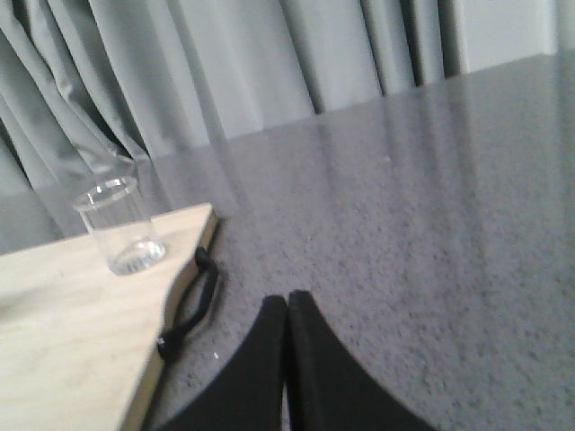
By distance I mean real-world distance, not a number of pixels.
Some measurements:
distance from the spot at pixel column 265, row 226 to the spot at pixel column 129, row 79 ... 17.2 inches
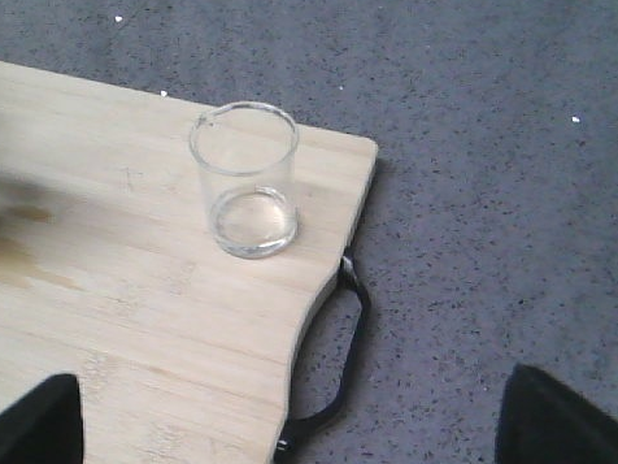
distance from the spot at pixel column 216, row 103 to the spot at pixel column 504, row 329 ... 9.2 inches
